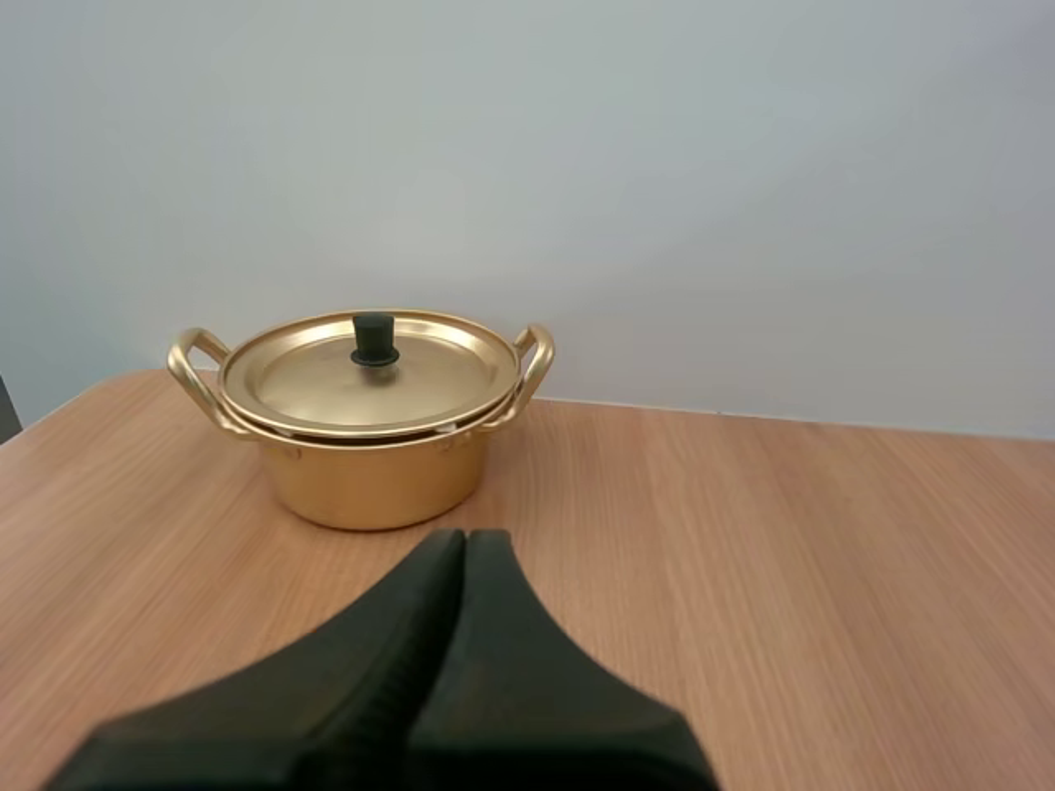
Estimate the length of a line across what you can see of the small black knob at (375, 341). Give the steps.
Physical span ≈ 2.9 cm
Edges: (375, 313), (375, 366)
Apparent span = 366 - 313 = 53 px
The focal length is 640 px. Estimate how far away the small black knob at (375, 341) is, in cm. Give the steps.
Distance from the camera = focal length · physical span / apparent span = 640 · 2.9 / 53 = 35.0 cm
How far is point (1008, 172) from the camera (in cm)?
41.3
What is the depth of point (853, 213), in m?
0.429
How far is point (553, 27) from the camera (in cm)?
38.7
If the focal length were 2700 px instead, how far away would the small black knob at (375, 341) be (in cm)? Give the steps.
Distance from the camera = focal length · physical span / apparent span = 2700 · 2.9 / 53 = 147.7 cm
